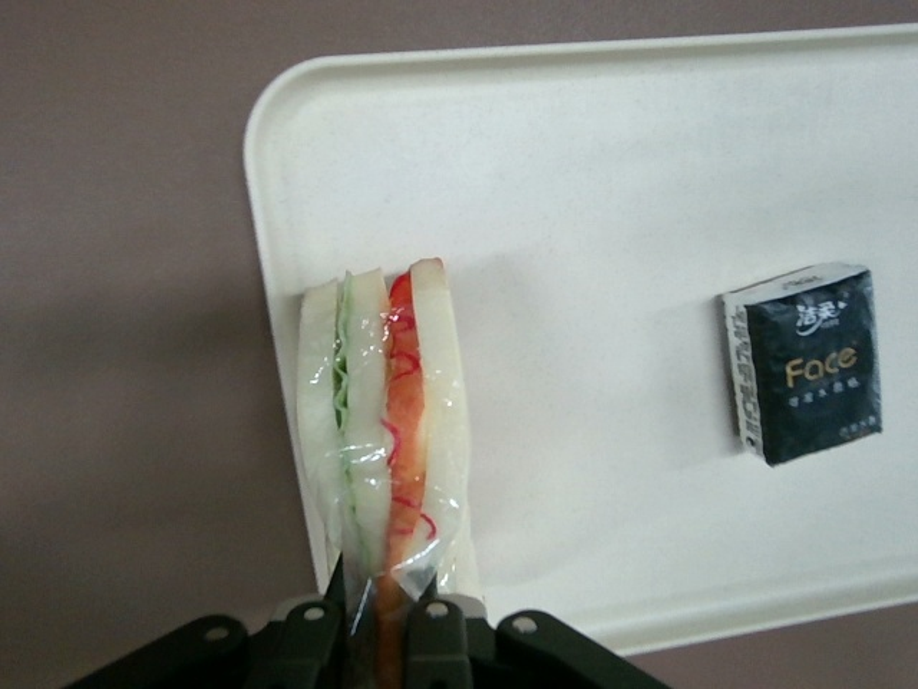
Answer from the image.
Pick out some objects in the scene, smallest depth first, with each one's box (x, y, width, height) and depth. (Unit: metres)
black tissue pack: [723, 263, 159, 202], 0.225 m
white tray: [245, 26, 673, 626], 0.227 m

